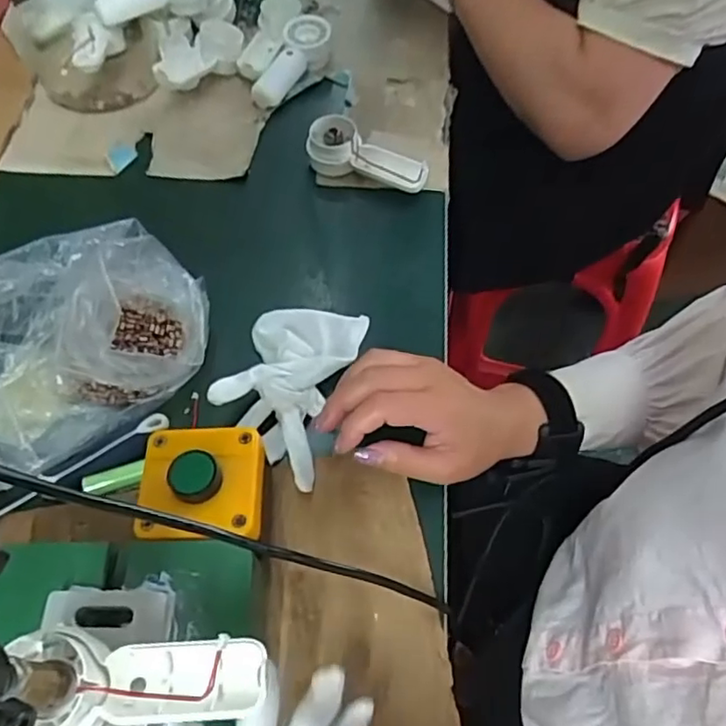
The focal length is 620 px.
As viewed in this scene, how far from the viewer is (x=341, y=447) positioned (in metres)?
0.379

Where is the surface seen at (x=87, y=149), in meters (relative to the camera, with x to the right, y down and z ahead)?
(-0.248, -0.191, 0.568)

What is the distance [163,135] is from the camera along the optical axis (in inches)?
22.85

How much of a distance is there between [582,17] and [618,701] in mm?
511

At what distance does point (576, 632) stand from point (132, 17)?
0.653 metres

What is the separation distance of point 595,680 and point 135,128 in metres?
0.574

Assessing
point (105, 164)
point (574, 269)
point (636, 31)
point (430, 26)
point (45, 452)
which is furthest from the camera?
point (574, 269)

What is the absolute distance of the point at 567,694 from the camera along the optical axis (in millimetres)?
335

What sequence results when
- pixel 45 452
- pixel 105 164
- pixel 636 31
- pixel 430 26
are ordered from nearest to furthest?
pixel 45 452 < pixel 636 31 < pixel 105 164 < pixel 430 26

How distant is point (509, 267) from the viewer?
88.8 centimetres

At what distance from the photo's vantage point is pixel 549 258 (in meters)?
0.877

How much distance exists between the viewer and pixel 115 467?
0.404 m

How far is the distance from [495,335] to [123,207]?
1.065 m

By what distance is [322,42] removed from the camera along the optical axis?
2.043 ft

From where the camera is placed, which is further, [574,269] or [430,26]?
[574,269]

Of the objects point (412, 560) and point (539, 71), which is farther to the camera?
point (539, 71)

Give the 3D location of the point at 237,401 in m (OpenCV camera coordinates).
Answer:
(-0.084, 0.027, 0.412)

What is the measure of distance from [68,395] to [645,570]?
0.378 metres

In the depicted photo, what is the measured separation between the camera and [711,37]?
20.38 inches

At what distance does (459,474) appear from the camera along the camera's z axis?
39.5 cm

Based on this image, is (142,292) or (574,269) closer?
(142,292)

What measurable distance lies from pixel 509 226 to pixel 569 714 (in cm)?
64.5

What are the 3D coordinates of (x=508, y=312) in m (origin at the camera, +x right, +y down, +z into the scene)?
(0.333, -0.113, 1.424)
